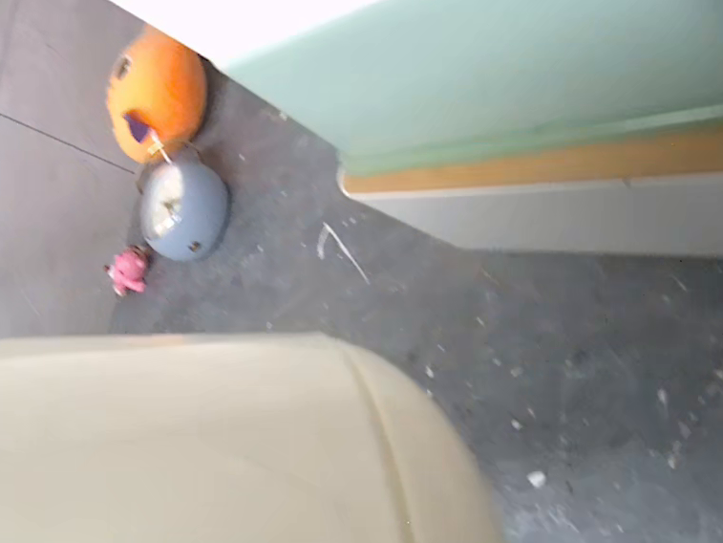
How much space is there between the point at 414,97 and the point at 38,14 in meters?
0.665

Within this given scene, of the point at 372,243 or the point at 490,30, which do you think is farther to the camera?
the point at 372,243

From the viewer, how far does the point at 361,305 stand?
0.452 m

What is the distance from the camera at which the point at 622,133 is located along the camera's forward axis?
25.4 centimetres

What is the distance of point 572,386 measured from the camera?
0.345 metres

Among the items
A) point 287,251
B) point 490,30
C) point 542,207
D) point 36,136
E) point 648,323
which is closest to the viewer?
point 490,30

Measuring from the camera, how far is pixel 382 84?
0.260m

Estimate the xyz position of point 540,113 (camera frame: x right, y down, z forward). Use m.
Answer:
(0.057, -0.049, 0.253)

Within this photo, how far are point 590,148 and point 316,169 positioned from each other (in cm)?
28.4

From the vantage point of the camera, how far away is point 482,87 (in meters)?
0.243

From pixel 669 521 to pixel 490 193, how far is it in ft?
0.488

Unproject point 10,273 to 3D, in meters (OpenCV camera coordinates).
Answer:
(-0.418, 0.000, 0.695)

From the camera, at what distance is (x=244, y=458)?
0.214 feet

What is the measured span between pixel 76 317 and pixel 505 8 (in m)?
0.688

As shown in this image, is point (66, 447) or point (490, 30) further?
point (490, 30)

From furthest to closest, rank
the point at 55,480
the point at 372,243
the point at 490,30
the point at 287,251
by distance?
the point at 287,251 > the point at 372,243 > the point at 490,30 > the point at 55,480

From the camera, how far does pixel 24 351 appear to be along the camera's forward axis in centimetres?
7.3

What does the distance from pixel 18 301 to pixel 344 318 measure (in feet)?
1.520

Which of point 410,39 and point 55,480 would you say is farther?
point 410,39

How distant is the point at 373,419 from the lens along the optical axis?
7.3 cm

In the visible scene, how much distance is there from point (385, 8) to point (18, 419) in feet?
0.578

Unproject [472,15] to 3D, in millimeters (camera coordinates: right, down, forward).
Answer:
(28, -67, 207)

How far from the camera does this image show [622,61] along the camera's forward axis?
0.727ft
